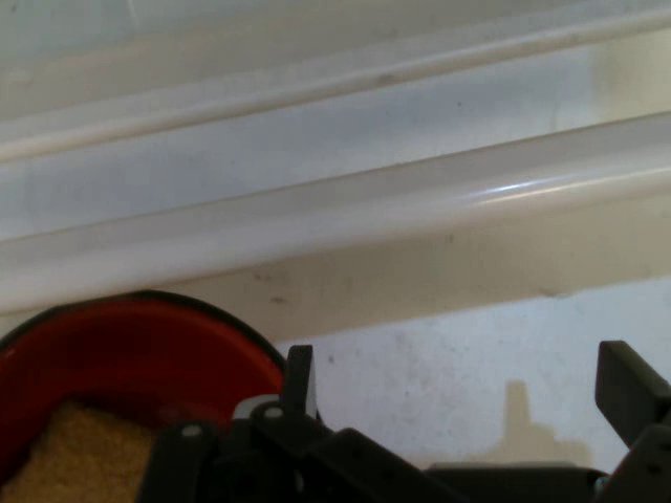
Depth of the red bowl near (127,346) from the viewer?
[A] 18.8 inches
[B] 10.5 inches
B
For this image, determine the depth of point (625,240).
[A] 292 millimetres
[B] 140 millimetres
A
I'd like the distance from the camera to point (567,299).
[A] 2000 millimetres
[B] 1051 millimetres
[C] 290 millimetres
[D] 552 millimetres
C
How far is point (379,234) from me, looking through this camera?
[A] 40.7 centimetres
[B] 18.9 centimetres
B
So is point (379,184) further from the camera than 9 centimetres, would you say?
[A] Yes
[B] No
A
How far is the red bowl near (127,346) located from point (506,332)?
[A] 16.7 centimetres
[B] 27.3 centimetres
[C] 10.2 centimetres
A
